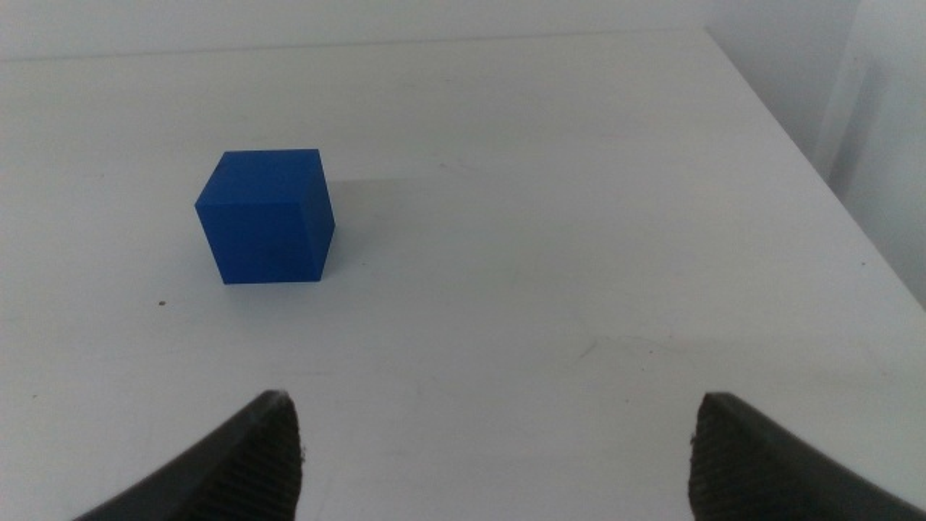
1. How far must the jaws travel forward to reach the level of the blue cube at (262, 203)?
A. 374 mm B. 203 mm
B
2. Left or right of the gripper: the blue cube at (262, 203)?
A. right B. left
B
